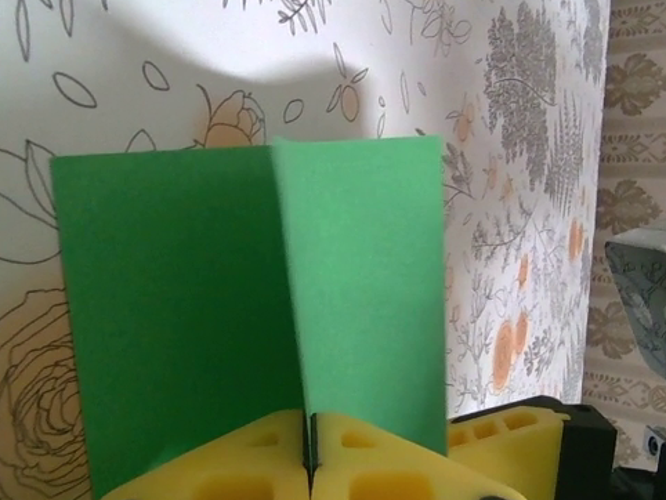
Tell me how far it is between pixel [592, 235] and pixel [225, 377]. Report lengths in centimeters. Round it.
Answer: 56
Which is nearer to us in this shot, pixel [592, 235] or pixel [401, 395]?
Answer: pixel [401, 395]
distance camera pixel [238, 119]
Report lengths in centimeters. Round it.
Answer: 11
Check whether the distance from the camera to pixel [621, 108] exceeds 40 centimeters.
Answer: Yes.
